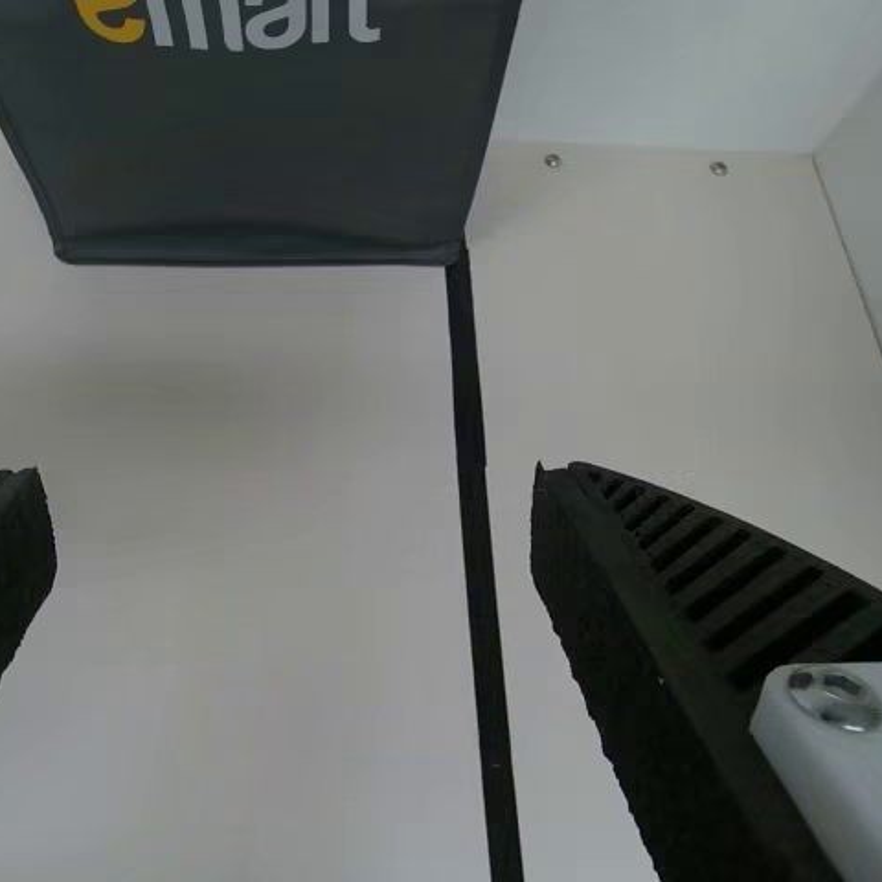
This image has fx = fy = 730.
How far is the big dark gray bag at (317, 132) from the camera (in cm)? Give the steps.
Actual size ≈ 28.4 cm
Edge pixels: (6, 132), (487, 132)
Apparent size = 487 − 6 = 481 px
Distance from the camera = focal length × actual size ÷ apparent size = 730 × 28.4 ÷ 481 = 43.1 cm
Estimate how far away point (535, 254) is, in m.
0.55
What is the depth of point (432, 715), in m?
0.41
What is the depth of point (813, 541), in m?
0.47
